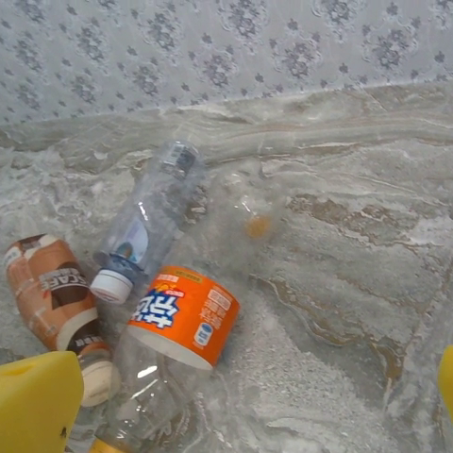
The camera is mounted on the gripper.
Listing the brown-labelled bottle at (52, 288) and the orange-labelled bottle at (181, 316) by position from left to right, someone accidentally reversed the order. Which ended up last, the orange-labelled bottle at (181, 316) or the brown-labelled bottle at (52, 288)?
the brown-labelled bottle
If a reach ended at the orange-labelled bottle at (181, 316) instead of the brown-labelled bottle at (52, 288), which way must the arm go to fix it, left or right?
left
